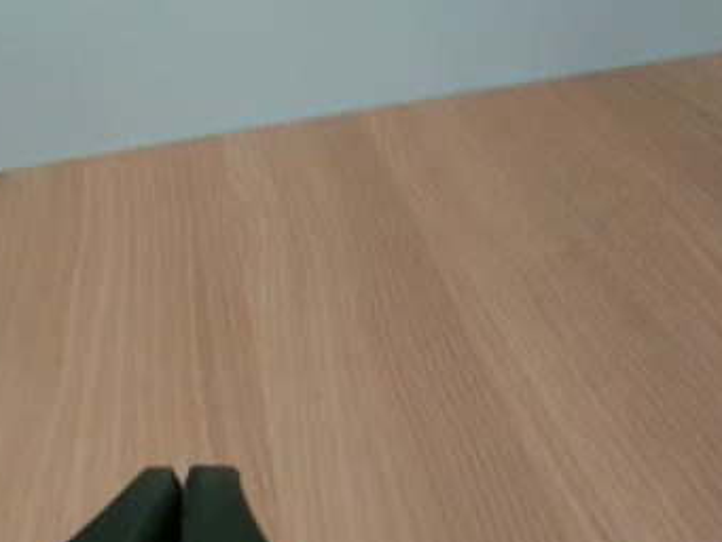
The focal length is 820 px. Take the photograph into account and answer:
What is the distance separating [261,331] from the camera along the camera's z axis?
1.095 feet

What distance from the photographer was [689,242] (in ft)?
1.204

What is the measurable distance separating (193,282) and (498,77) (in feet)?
0.793

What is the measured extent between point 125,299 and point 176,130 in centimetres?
15.4

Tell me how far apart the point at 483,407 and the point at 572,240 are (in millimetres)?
112

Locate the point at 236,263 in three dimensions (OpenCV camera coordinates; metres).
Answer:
(-0.058, -0.003, 0.373)

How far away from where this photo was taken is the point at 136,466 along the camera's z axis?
0.276 m

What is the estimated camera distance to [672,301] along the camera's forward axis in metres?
0.336

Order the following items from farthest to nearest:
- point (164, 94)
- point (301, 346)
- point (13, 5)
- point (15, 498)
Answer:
point (164, 94), point (13, 5), point (301, 346), point (15, 498)

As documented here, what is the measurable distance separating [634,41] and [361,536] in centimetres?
37.4

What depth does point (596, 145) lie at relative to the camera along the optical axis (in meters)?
0.441

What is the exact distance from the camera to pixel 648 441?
0.278 metres

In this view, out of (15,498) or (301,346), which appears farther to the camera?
(301,346)

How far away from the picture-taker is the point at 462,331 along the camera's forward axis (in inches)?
12.91

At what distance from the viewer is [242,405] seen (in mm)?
299

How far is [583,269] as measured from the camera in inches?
14.00

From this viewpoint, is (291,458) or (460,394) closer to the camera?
(291,458)

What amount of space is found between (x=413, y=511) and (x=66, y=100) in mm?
315

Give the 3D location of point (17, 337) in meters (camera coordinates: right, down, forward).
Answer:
(-0.147, 0.029, 0.338)

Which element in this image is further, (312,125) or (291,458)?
(312,125)

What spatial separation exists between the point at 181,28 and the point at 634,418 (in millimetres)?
306

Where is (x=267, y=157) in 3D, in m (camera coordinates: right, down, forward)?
(-0.052, -0.063, 0.453)

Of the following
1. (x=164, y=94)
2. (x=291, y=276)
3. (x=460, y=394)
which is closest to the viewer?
(x=460, y=394)
